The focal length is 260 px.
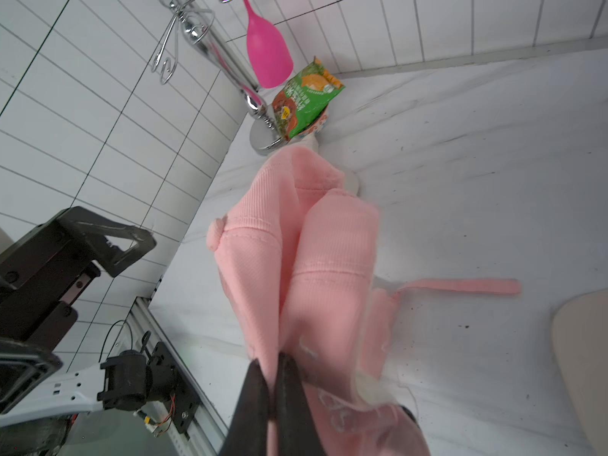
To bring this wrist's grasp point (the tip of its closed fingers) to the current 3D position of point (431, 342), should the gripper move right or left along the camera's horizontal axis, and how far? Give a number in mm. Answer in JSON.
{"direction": "right", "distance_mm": 171}

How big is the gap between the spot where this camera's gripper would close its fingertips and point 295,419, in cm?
3.0

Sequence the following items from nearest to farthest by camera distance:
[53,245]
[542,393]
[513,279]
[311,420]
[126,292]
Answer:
[311,420] → [53,245] → [542,393] → [513,279] → [126,292]

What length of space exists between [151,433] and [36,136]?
627 millimetres

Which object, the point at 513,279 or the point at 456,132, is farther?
the point at 456,132

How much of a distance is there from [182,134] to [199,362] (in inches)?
22.30

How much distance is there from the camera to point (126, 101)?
0.578 metres

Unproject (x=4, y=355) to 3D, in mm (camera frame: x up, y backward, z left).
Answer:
(-64, -118, 162)

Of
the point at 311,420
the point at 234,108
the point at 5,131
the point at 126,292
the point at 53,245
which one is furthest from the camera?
the point at 234,108

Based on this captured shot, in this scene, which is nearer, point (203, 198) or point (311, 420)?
point (311, 420)

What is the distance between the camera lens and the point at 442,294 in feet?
1.197

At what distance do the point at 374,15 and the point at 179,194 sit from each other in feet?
2.049

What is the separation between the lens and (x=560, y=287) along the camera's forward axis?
31.8 centimetres

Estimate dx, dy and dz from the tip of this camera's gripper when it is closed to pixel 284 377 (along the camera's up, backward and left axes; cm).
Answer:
(0.6, 1.4, -0.5)

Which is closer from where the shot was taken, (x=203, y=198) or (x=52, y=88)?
(x=52, y=88)

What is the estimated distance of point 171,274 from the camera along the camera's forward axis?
66.9cm

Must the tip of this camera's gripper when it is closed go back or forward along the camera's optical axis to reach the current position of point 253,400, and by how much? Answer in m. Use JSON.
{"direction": "back", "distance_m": 0.023}

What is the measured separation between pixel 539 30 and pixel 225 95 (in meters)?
0.696

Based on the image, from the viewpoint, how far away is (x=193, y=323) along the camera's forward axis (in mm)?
558

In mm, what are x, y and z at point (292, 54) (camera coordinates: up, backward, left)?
(407, -646, 33)

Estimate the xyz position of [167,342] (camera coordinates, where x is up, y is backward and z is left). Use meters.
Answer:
(-0.256, -0.575, 0.331)

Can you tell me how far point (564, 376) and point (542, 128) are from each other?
0.286 m

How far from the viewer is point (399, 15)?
465 mm

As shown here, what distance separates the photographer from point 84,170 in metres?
0.541

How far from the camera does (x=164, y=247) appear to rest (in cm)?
73.9

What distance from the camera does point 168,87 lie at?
64.6 centimetres

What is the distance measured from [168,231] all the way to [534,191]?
0.799 m
